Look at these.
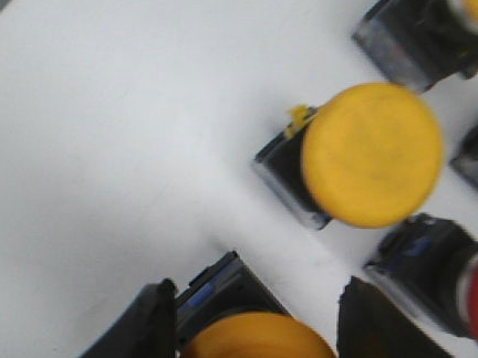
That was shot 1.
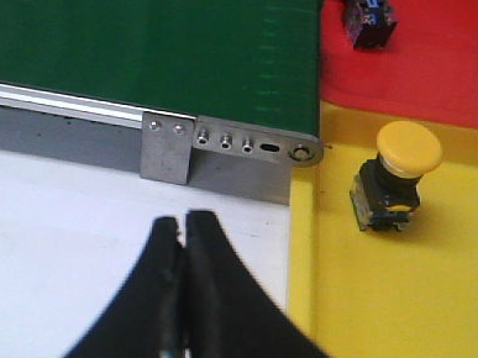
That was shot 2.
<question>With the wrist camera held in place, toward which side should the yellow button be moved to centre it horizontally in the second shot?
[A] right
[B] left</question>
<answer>B</answer>
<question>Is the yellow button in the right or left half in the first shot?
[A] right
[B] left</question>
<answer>A</answer>
